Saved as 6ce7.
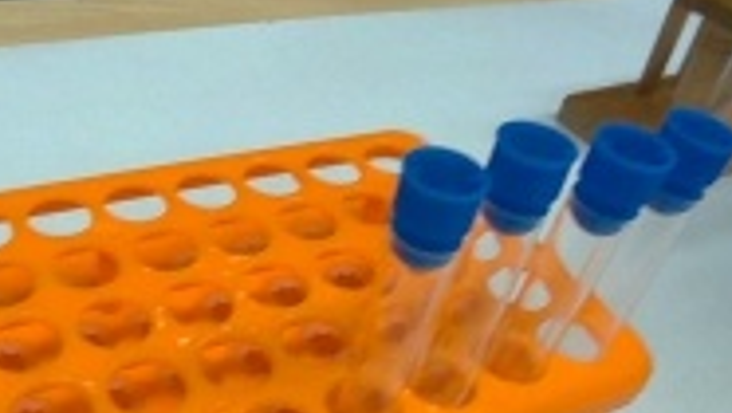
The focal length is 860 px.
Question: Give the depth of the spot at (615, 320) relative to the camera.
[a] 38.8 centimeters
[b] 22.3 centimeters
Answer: b

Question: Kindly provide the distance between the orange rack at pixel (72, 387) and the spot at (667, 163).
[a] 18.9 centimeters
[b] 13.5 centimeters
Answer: b

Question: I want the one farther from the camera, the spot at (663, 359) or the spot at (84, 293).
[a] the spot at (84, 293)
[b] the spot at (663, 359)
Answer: b

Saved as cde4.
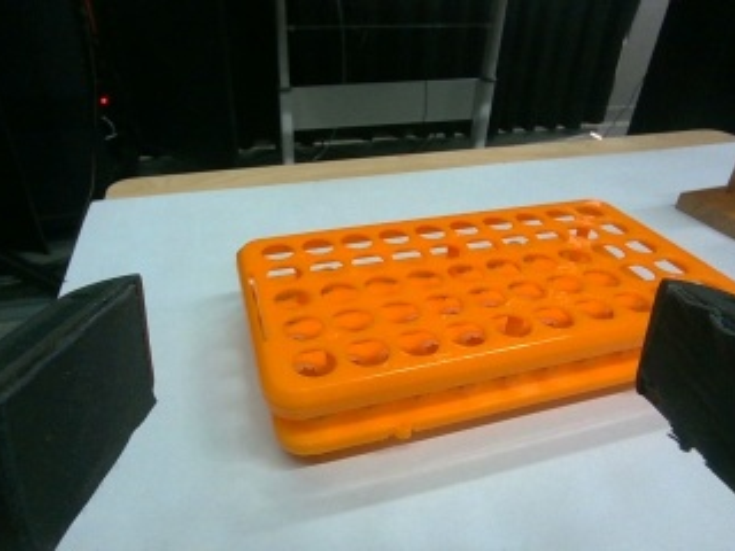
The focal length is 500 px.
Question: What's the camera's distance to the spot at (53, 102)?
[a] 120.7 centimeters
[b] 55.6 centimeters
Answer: a

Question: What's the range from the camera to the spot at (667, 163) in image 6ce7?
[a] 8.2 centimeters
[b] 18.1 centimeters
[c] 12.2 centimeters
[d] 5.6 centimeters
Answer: b

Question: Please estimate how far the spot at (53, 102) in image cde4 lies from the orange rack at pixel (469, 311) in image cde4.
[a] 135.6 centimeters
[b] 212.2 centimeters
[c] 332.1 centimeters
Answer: a

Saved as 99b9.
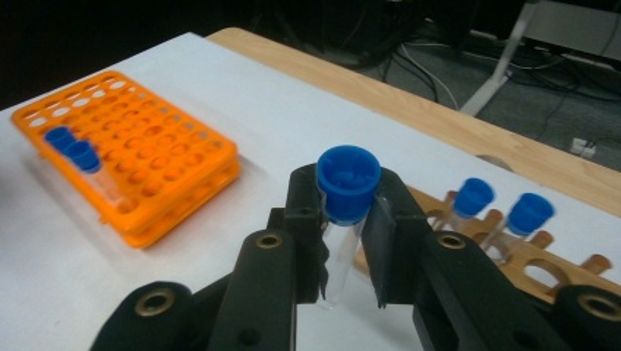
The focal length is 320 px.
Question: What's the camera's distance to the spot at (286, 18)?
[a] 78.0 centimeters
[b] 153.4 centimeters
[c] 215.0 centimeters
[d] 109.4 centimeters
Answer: b

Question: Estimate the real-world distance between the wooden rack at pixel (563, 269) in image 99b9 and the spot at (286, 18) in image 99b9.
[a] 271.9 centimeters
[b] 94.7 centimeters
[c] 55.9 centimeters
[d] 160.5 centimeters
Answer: d

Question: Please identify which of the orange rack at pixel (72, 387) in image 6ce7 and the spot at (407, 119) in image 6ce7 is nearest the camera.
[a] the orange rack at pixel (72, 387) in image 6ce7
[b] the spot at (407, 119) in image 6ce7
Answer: a

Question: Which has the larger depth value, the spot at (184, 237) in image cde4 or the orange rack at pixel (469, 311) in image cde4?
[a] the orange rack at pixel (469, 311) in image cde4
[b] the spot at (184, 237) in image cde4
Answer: b

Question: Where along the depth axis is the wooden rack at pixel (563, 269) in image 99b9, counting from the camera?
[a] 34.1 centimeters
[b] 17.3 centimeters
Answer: b

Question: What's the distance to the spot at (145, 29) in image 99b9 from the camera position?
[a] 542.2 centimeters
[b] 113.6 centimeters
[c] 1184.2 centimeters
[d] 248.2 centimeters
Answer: b

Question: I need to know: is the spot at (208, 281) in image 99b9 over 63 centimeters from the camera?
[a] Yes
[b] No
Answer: b

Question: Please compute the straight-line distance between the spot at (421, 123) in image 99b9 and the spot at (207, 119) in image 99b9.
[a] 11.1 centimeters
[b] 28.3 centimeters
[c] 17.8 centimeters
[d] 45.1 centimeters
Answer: b

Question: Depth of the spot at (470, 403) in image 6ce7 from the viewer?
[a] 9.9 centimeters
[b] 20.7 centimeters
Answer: b

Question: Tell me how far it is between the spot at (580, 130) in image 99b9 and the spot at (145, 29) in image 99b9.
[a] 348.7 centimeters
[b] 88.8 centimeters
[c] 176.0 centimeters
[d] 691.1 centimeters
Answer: c

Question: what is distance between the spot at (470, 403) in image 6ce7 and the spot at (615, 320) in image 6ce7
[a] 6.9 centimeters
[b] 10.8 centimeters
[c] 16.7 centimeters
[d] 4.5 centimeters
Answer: d

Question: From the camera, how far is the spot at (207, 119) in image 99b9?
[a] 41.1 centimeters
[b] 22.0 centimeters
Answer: a

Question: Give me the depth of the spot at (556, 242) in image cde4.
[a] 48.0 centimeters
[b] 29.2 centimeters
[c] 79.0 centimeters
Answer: b

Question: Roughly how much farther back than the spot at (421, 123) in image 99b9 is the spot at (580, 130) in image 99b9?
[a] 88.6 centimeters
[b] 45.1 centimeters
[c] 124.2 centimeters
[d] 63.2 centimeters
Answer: a

